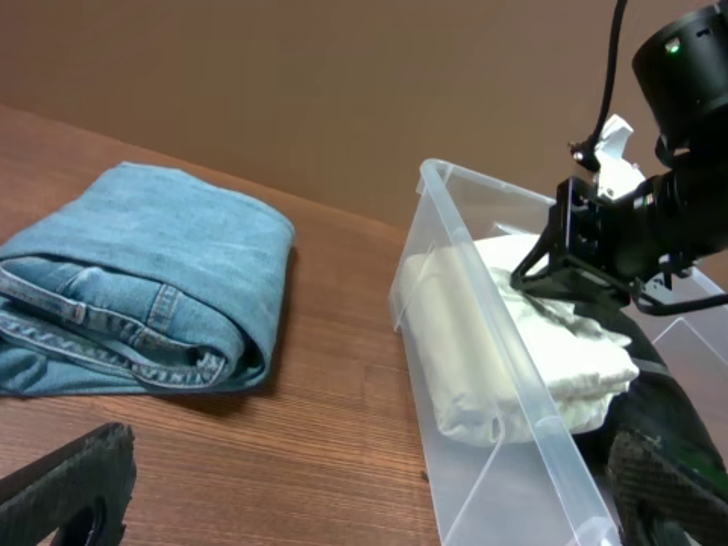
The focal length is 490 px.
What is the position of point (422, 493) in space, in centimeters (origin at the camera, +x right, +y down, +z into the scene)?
(3.6, 13.6, 30.2)

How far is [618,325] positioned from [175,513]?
0.31 metres

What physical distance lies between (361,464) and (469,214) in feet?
0.84

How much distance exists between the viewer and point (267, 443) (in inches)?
11.65

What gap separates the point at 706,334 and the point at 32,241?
0.52 meters

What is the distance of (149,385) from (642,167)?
588mm

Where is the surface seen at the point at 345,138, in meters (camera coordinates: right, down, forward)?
(-0.022, -0.155, 0.570)

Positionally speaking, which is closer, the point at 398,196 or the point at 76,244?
the point at 76,244

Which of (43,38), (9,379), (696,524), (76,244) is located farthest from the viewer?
(43,38)

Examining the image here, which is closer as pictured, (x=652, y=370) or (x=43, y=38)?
(x=652, y=370)

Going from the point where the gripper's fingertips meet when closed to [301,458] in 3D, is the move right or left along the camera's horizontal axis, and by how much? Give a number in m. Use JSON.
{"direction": "left", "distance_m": 0.039}

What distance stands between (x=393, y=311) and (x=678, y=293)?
0.27m

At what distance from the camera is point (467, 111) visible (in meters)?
0.55

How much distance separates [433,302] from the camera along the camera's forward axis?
0.36m

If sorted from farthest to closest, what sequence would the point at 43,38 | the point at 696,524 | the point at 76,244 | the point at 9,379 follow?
the point at 43,38
the point at 76,244
the point at 9,379
the point at 696,524

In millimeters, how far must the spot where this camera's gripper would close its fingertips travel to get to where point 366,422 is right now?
250

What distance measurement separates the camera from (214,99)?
1.789 feet

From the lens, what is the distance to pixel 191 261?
33.6 centimetres

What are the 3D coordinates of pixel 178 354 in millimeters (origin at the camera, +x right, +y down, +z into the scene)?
(-109, 48, 291)

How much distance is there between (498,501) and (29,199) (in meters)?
0.42

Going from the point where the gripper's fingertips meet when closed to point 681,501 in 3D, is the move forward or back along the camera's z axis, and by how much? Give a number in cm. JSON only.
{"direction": "back", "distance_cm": 2.3}

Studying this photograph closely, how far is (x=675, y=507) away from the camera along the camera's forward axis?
0.07 m

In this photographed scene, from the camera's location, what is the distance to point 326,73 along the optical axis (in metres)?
0.53

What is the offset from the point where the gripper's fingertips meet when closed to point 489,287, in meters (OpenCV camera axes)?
(0.068, -0.026, 0.177)

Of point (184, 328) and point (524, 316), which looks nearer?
point (184, 328)

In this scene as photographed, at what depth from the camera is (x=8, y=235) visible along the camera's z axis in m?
0.37

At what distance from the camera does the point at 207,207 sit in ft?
1.38
